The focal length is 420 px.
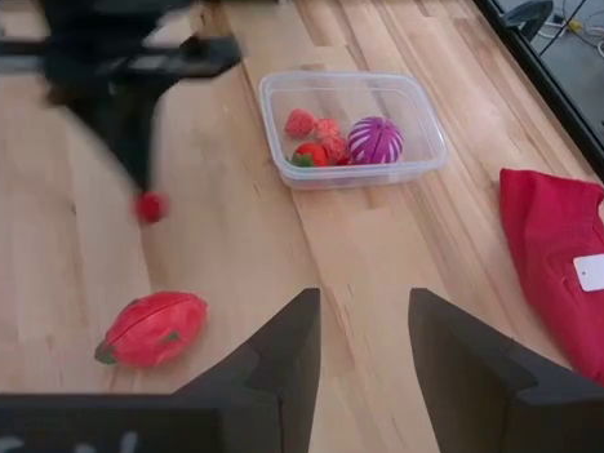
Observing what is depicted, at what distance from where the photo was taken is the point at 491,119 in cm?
51.0

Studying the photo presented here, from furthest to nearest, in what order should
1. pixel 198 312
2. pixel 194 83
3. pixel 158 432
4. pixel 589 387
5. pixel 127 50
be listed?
pixel 194 83 → pixel 198 312 → pixel 127 50 → pixel 589 387 → pixel 158 432

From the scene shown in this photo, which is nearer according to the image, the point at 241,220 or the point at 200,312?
the point at 200,312

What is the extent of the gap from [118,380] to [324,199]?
0.231 meters

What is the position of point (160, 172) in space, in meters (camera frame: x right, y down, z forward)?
(-0.130, -0.050, 0.396)

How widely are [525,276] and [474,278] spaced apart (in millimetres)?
50

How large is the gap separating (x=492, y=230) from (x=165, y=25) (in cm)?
43.0

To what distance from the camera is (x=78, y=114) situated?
0.891ft

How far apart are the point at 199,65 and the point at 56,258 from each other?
0.190m

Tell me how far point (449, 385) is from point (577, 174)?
52.5 cm

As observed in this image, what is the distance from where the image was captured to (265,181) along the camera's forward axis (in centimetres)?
41.0

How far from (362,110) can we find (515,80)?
0.249 m

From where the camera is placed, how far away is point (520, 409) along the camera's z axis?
0.055 meters

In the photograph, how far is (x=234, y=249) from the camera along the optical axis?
371 millimetres

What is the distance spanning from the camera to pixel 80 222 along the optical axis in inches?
14.17

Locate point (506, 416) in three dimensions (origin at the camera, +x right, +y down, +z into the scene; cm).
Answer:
(3.0, 2.8, 5.9)

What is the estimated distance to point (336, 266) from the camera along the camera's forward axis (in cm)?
37.9

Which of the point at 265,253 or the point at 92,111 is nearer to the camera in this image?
the point at 92,111

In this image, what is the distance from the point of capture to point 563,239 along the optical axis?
382 millimetres

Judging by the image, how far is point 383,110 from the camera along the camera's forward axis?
0.483m

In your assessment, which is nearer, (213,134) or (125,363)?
(125,363)

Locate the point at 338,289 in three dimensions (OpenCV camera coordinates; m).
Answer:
(0.033, 0.056, 0.369)

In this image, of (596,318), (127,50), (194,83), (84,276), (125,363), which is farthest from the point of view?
(194,83)
